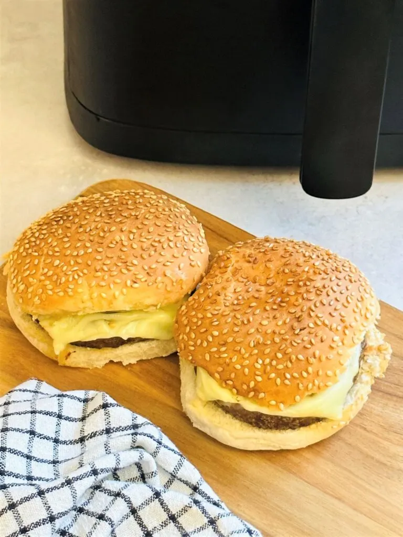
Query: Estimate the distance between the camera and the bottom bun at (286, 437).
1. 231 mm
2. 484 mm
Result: 2
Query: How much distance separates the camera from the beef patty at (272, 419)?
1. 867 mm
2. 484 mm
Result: 2
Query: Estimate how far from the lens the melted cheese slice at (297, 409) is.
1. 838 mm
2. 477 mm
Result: 2
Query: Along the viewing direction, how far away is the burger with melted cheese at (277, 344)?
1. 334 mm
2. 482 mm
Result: 2
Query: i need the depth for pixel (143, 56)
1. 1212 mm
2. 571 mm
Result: 2
